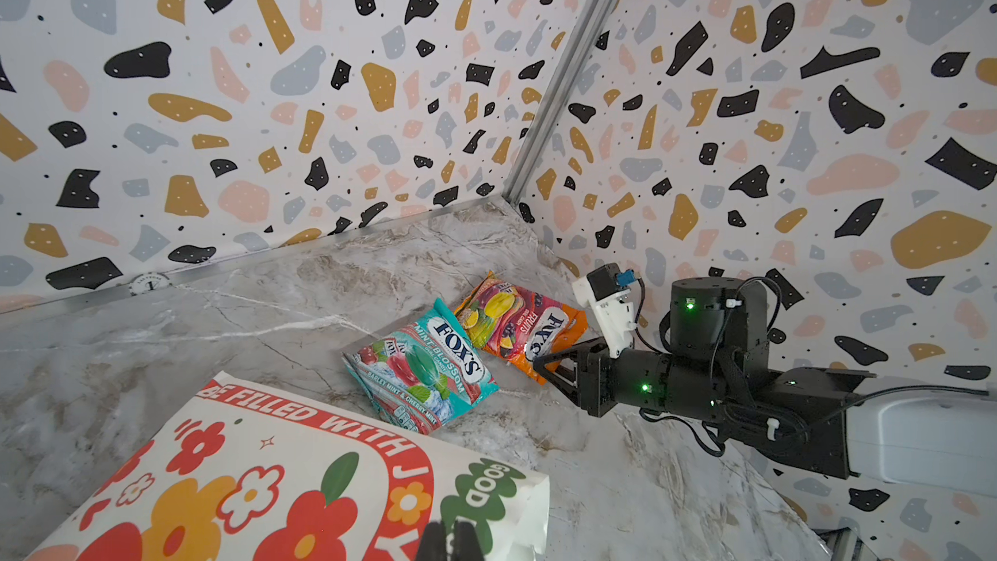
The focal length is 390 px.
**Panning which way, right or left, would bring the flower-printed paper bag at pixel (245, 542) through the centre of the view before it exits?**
left

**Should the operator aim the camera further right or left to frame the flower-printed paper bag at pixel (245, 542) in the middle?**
left

